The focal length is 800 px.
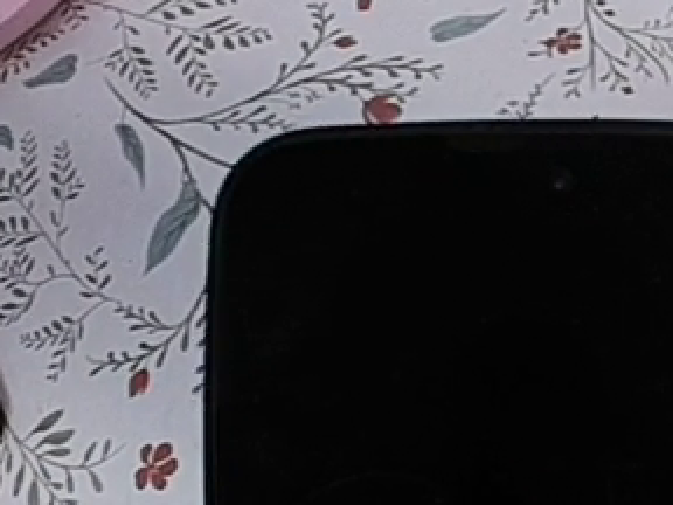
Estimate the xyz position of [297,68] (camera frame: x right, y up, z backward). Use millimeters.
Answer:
(-17, 74, -320)

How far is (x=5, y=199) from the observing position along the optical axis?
0.336 metres

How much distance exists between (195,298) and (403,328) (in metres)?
0.197

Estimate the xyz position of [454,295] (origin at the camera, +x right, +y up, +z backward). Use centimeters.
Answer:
(1.4, -0.5, -9.1)

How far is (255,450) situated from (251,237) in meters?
0.026

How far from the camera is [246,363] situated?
3.74 inches

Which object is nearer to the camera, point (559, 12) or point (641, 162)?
point (641, 162)

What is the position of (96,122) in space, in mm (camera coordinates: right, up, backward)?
(-106, 58, -340)

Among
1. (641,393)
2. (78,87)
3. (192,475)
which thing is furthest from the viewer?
(78,87)

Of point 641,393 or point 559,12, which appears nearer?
point 641,393

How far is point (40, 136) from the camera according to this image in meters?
0.348

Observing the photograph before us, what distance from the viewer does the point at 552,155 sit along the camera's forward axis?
0.091 meters

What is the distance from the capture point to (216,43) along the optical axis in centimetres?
34.2

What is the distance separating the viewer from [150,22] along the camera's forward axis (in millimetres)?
365

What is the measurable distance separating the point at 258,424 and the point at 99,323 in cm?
20.9

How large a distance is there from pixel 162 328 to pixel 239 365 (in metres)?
0.189

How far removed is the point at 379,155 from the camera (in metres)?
0.096

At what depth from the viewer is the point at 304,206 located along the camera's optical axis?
0.097m

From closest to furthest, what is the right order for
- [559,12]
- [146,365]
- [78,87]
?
[146,365] → [559,12] → [78,87]

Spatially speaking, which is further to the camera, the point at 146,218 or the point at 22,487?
the point at 146,218

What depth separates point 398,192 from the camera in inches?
3.74

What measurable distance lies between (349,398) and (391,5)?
26.2 cm

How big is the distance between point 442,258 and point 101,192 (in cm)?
25.2
